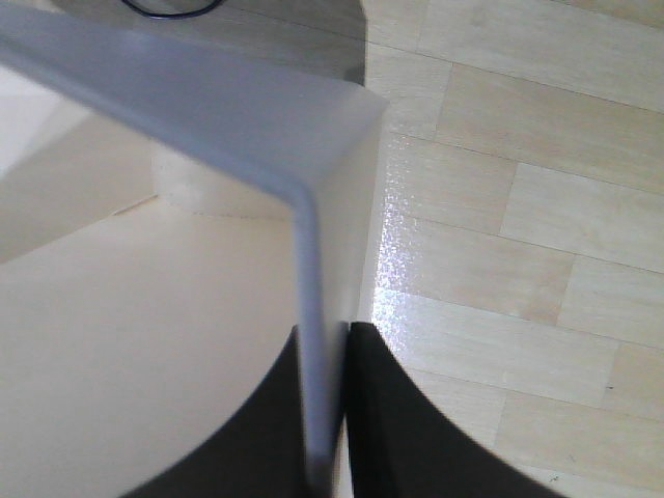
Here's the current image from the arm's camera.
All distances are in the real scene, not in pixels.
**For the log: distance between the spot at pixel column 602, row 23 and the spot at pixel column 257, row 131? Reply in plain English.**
Straight-line distance, the spot at pixel column 602, row 23 to the spot at pixel column 257, row 131: 35.2in.

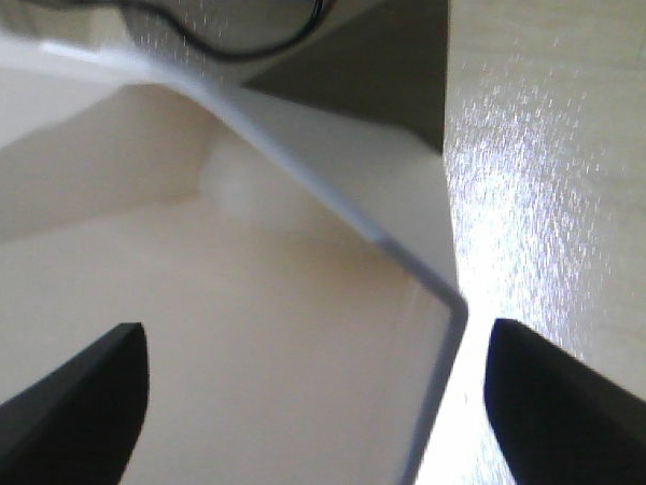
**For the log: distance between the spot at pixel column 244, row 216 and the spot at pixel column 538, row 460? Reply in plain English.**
Straight-line distance, the spot at pixel column 244, row 216 to the spot at pixel column 538, row 460: 21.5in.

